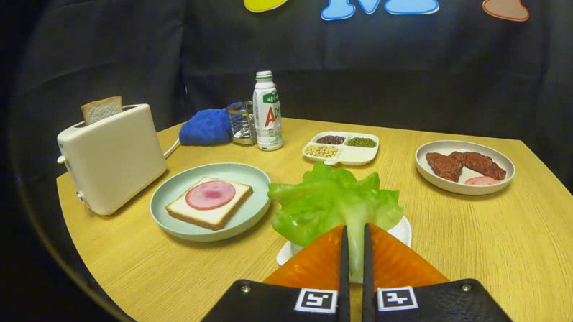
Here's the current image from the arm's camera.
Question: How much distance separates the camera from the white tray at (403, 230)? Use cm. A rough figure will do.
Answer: 26cm

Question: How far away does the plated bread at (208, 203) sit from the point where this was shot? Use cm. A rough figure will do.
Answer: 34cm

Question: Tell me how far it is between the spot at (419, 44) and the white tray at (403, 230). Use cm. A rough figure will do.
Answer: 54cm

